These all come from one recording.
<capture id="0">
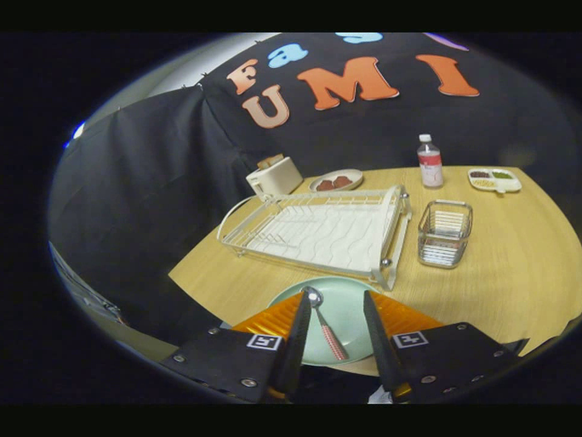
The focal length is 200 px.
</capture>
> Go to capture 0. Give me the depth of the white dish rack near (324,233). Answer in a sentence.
From the lens, the white dish rack near (324,233) is about 475 millimetres away.
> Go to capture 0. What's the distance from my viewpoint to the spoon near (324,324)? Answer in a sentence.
Relative to the camera, the spoon near (324,324) sits at a depth of 252 millimetres.
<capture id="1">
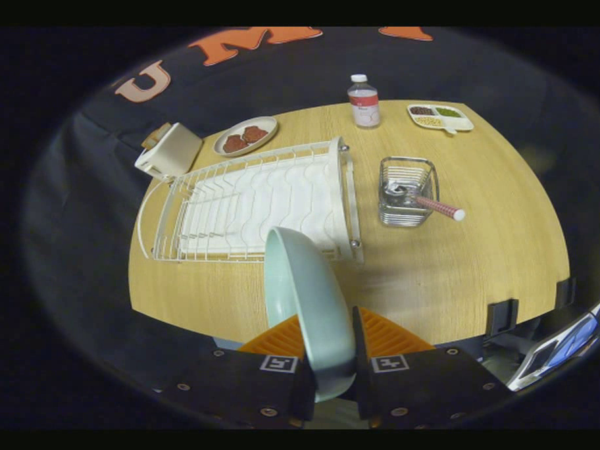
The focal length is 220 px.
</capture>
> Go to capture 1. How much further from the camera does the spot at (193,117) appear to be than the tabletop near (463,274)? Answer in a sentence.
The distance from the camera to the spot at (193,117) exceeds that to the tabletop near (463,274) by 386 millimetres.
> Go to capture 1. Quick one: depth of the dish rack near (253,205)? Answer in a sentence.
The dish rack near (253,205) lies at roughly 450 millimetres from the camera.
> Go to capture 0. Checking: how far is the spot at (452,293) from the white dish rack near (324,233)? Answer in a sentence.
Going straight from the spot at (452,293) to the white dish rack near (324,233) covers 325 millimetres.
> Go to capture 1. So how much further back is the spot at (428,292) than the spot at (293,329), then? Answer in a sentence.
The depth gap between the spot at (293,329) and the farther spot at (428,292) is 166 millimetres.
